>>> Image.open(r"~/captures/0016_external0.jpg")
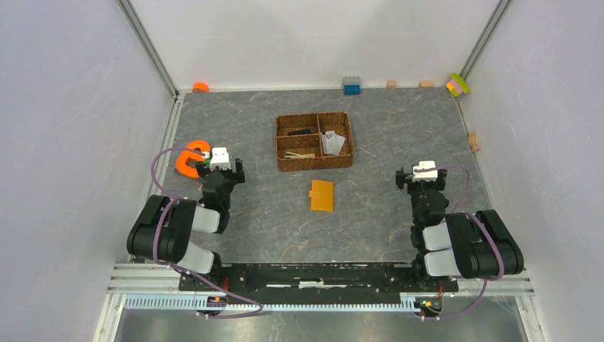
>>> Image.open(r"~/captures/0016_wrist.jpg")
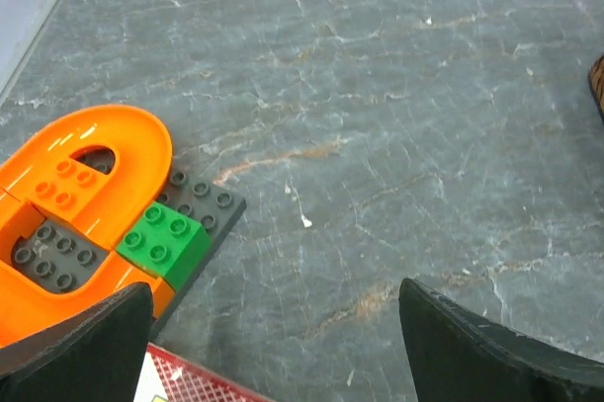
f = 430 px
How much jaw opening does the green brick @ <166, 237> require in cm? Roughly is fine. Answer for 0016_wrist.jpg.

Roughly 4 centimeters.

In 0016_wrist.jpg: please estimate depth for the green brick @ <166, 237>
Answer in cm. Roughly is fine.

Roughly 21 centimeters.

